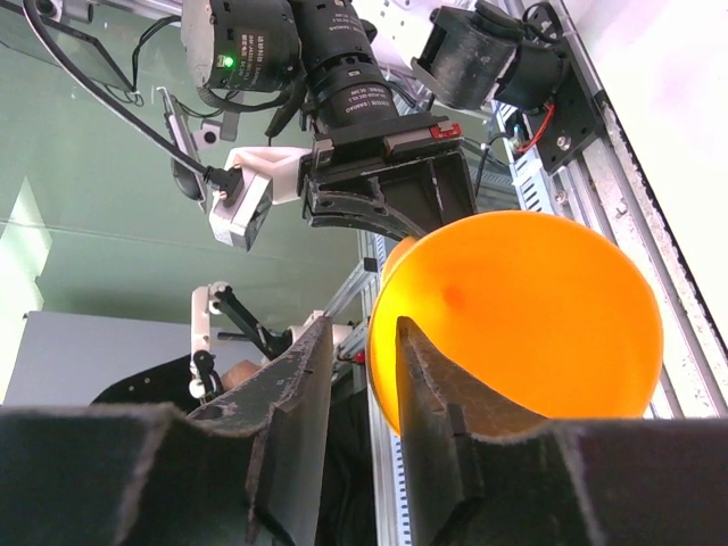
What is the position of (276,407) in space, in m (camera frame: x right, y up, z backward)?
(-0.015, -0.023, -0.076)

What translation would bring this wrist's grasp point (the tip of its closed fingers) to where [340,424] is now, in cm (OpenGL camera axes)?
(-6.2, -34.1, -89.6)

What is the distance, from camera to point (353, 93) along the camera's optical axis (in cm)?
27.4

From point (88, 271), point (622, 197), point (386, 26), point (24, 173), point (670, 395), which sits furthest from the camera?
point (88, 271)

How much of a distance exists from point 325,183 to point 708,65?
0.30 meters

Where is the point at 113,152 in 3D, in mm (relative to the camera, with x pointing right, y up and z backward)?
(-885, 417, -1532)

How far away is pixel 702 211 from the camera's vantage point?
1.039 ft

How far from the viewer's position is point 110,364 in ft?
5.53

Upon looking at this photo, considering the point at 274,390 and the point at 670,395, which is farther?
the point at 670,395

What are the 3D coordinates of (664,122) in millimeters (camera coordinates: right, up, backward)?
(238, 121, -352)

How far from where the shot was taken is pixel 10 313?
166.8cm

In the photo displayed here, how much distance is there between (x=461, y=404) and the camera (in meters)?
0.08

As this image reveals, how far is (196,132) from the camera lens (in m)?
0.85

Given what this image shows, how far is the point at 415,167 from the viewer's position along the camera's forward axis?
277 millimetres

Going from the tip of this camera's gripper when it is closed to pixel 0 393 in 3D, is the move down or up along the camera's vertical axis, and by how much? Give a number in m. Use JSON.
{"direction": "down", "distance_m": 0.399}

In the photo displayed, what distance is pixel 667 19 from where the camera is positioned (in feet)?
1.19

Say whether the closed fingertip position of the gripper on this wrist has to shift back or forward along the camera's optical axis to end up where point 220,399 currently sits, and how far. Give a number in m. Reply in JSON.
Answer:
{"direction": "back", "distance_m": 0.068}

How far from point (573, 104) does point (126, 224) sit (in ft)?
5.34

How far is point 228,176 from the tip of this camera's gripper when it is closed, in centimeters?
14.4

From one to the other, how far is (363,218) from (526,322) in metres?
0.14

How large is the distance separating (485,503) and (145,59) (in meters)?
0.88

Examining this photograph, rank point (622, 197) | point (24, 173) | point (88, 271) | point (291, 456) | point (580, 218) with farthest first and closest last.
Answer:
point (88, 271) → point (24, 173) → point (580, 218) → point (622, 197) → point (291, 456)

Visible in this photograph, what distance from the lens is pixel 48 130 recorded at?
1.46m

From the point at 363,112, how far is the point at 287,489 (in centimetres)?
24.5

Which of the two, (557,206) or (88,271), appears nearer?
(557,206)

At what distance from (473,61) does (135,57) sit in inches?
23.24

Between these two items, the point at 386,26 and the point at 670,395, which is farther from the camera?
the point at 386,26
